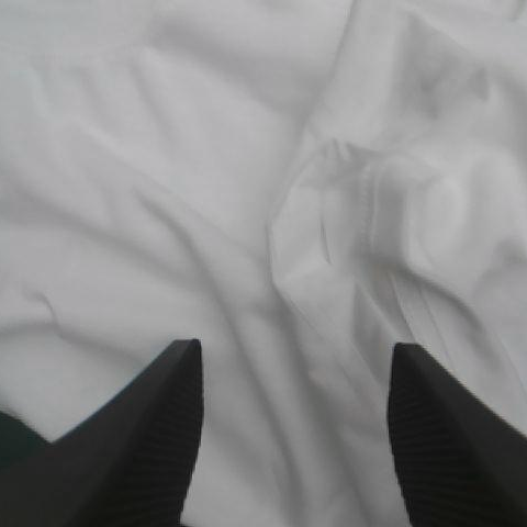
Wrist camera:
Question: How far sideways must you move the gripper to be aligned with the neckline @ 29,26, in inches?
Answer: Left: 4.2 inches

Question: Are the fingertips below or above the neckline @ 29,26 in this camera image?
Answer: Below

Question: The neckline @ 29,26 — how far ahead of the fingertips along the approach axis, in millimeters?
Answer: 133 millimeters

